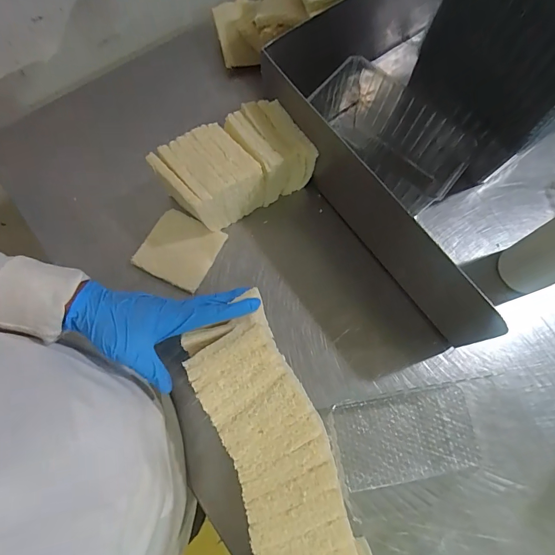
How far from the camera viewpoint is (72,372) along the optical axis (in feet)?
1.111

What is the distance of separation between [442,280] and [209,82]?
506mm

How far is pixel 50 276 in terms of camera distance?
0.373 meters

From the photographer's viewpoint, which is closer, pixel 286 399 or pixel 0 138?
pixel 286 399

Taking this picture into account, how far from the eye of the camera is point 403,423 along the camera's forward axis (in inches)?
18.88

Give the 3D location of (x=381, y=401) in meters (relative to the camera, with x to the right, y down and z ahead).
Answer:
(0.129, 0.155, 0.483)

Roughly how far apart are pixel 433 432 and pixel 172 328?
34.0cm

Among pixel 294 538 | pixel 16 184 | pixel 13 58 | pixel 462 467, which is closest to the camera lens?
pixel 294 538

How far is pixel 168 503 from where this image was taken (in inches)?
15.08

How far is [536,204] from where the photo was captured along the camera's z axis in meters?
0.566

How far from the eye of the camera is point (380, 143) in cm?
58.3

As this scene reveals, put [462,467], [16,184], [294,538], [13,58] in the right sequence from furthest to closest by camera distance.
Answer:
[13,58], [16,184], [462,467], [294,538]

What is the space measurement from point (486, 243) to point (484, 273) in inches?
1.95

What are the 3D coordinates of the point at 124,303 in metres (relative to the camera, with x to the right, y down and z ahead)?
(-0.157, 0.027, 0.403)

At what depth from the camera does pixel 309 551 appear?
36.0 centimetres

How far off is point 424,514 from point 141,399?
34.6 centimetres

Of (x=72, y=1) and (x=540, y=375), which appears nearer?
(x=540, y=375)

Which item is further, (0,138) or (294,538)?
(0,138)

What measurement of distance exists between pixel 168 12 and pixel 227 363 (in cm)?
71.8

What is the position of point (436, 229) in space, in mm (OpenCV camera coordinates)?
(227, -68, 553)

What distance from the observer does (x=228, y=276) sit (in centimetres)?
53.9

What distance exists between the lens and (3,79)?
675 mm

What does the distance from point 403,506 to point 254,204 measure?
0.418m
